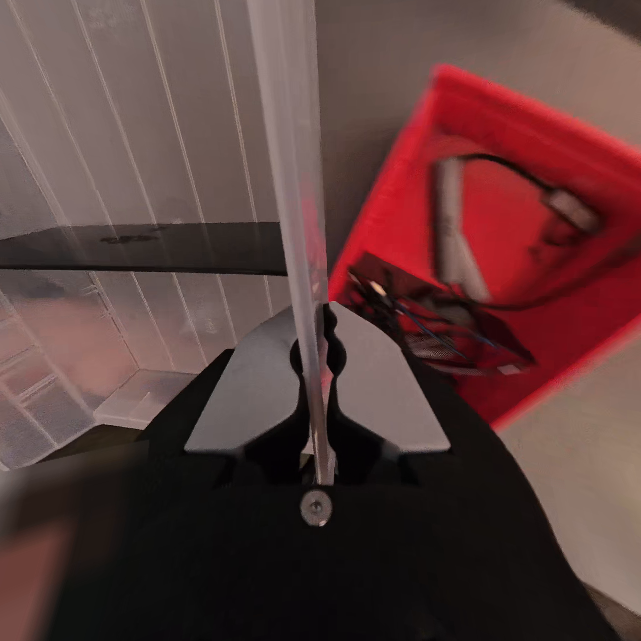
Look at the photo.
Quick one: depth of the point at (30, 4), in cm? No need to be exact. 12 cm
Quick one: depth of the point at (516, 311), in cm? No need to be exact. 30 cm
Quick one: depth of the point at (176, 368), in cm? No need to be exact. 23 cm
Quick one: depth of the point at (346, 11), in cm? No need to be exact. 23 cm
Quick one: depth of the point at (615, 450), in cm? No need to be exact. 35 cm
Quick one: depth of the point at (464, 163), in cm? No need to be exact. 25 cm
